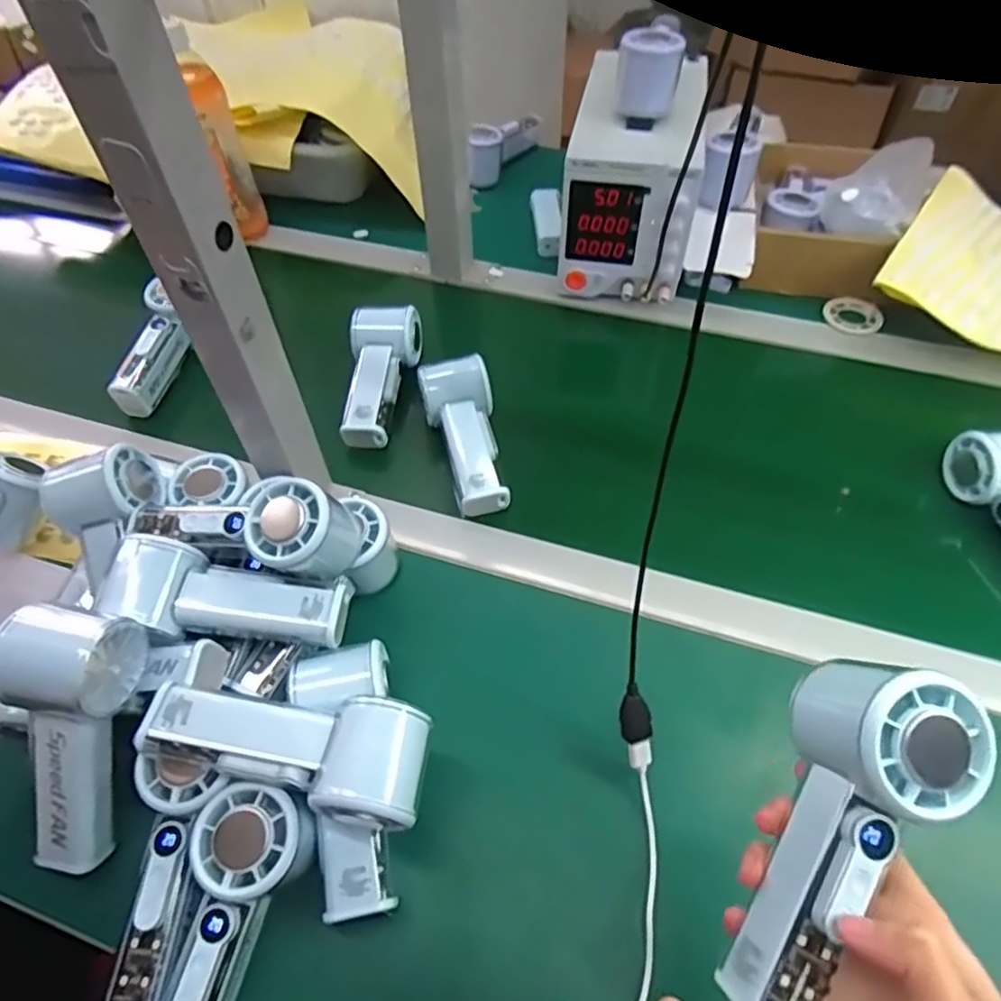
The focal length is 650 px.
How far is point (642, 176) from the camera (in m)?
0.635
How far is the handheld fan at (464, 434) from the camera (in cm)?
55.9
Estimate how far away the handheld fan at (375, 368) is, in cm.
60.6
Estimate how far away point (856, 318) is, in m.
0.672
